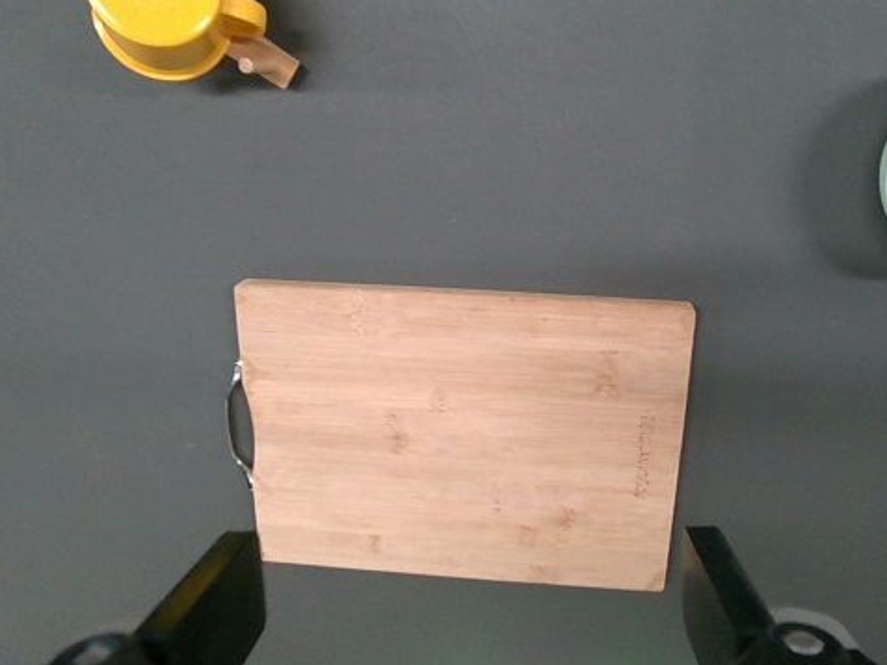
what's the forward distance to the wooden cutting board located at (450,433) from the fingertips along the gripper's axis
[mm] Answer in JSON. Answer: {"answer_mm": 373}
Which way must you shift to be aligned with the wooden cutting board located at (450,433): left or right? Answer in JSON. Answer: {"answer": "left"}
